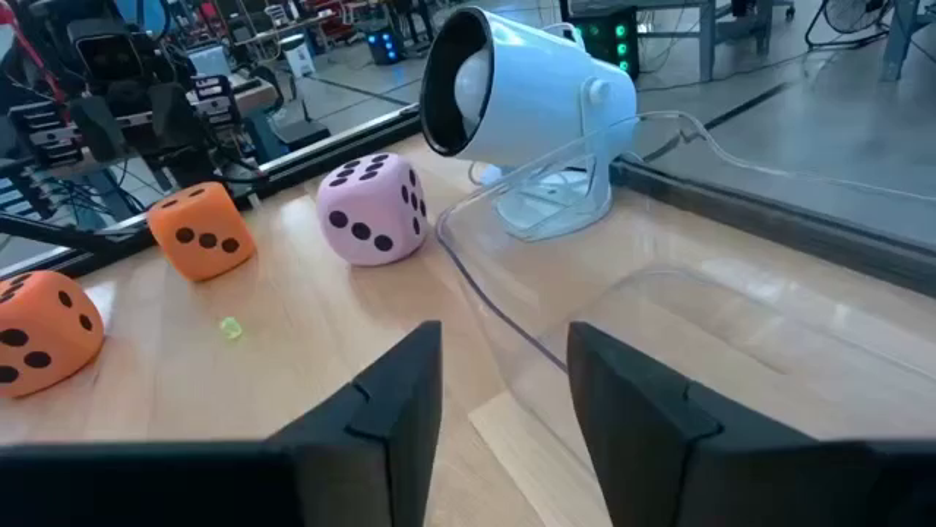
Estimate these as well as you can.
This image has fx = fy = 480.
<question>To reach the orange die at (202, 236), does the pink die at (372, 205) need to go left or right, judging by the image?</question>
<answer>Left.</answer>
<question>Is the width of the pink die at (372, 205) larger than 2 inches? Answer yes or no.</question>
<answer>Yes.</answer>
